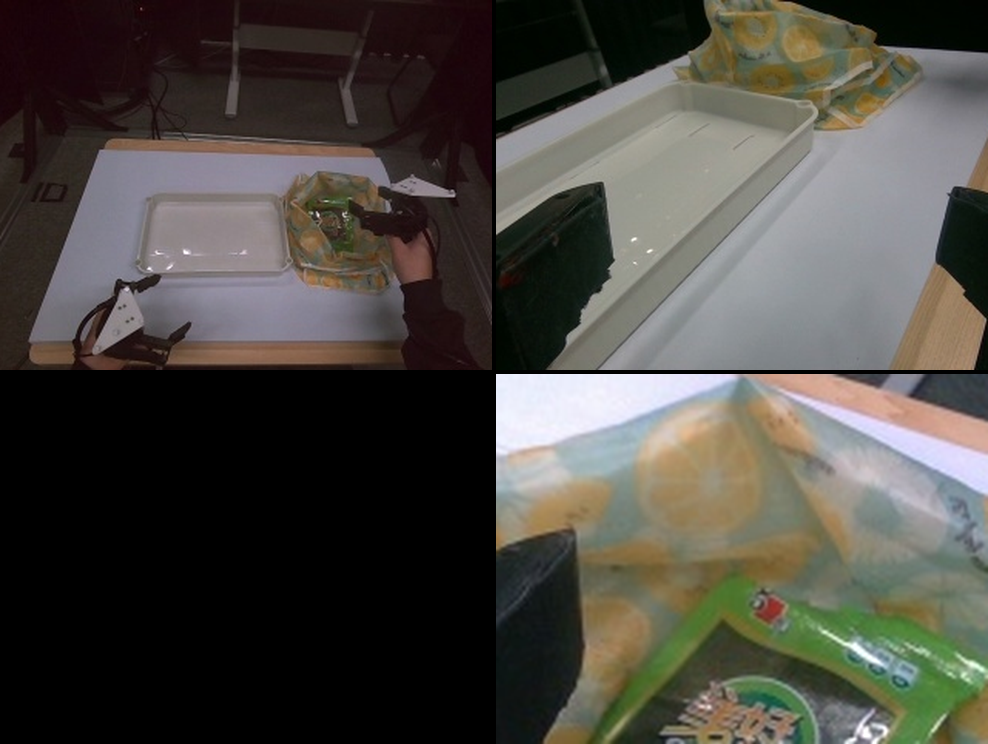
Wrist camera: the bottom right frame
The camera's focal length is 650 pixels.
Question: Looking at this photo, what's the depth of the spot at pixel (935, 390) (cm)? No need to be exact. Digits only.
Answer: 160

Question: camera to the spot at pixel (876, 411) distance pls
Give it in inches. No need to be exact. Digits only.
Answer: 17

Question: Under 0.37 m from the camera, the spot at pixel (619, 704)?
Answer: yes

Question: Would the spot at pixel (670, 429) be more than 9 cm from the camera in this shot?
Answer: yes

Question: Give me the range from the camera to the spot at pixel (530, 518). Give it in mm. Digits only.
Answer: 199

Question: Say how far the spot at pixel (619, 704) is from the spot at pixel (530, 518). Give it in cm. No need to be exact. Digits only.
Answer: 8

